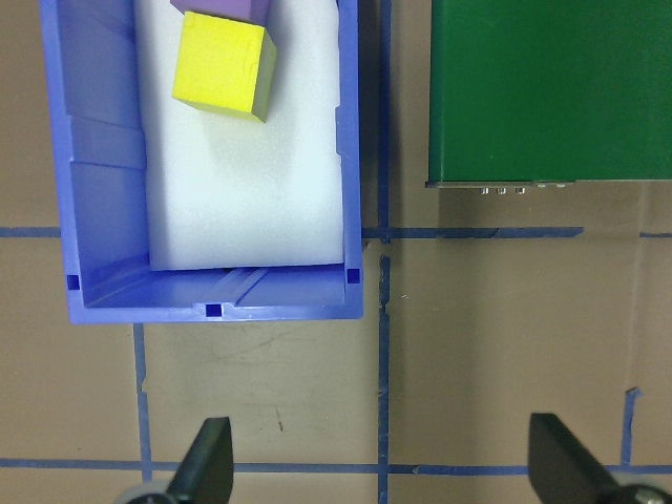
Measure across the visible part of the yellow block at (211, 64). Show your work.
Real size ≈ 7.0 cm
Endpoints: (178, 58), (272, 75)
Size in pixels = √((272 − 178)² + (75 − 58)²) = 96 px
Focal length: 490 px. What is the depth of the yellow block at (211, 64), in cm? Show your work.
Distance from the camera = focal length × real size ÷ size in pixels = 490 × 7.0 ÷ 96 = 35.7 cm
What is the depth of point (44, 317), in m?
0.477
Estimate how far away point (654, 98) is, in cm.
36.3
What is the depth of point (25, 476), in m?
0.501
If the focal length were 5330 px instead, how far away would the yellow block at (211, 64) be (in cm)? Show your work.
Distance from the camera = focal length × real size ÷ size in pixels = 5330 × 7.0 ÷ 96 = 388.6 cm
